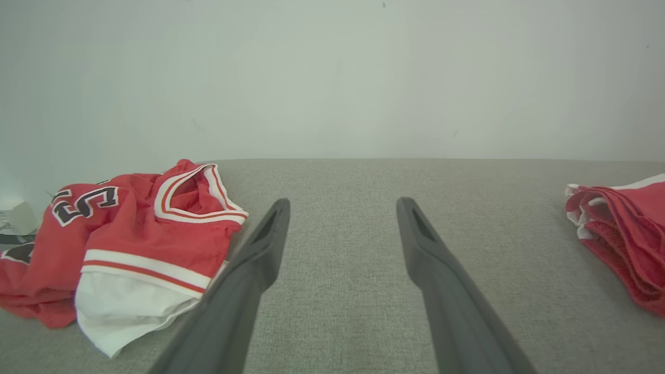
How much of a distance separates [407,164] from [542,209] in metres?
0.192

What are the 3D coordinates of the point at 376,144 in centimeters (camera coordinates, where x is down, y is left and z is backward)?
(-9.9, -10.3, -61.7)

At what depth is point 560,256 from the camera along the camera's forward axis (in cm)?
23.8

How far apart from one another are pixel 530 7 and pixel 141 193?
0.712 meters

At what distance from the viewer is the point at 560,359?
0.545 feet

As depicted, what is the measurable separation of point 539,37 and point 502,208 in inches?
17.41

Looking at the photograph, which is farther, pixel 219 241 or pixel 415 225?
pixel 219 241

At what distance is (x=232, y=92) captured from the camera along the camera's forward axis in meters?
0.575

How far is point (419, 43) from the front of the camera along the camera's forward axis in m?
0.527

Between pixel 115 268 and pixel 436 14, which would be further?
pixel 436 14

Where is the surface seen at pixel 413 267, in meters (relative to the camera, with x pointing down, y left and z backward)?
(0.027, -0.027, -0.088)

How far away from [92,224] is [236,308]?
0.243 metres

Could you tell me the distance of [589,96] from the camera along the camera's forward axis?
56.0 cm

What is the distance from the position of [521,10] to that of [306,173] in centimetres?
52.1

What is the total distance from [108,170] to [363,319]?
0.754 metres

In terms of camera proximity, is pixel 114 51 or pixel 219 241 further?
pixel 114 51

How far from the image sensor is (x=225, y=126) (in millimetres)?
606

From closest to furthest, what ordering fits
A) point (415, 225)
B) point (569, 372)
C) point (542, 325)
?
point (415, 225) → point (569, 372) → point (542, 325)

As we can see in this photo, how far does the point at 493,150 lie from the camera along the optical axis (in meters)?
0.618

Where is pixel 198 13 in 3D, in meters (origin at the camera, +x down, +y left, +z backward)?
(-0.329, 0.254, -0.514)

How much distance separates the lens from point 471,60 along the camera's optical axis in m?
0.538

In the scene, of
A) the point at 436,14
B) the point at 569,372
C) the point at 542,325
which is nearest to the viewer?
the point at 569,372

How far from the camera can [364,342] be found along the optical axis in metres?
0.183
